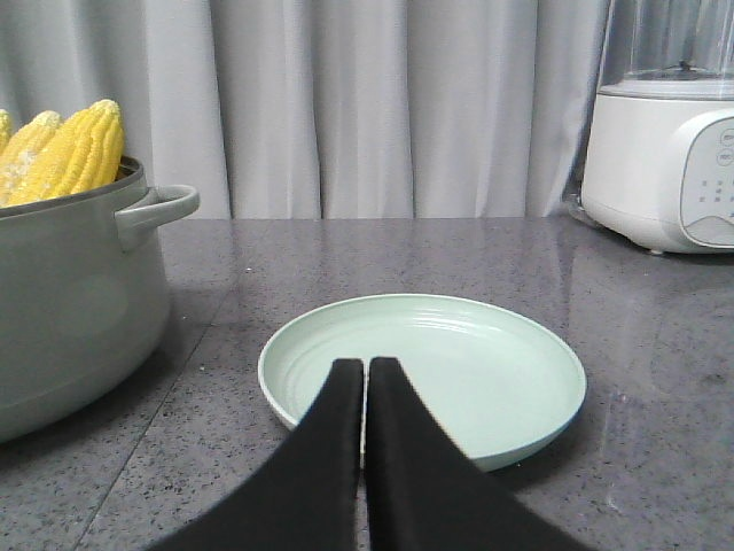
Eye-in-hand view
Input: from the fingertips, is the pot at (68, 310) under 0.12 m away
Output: No
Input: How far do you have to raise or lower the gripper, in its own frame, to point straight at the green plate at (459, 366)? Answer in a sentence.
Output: Move 0.137 m down.
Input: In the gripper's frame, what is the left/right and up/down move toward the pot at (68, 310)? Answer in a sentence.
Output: The gripper should go 0.157 m left and 0.065 m down.
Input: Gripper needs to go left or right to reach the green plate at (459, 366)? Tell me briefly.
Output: Right!
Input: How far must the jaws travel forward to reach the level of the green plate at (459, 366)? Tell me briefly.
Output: 0.234 m forward.
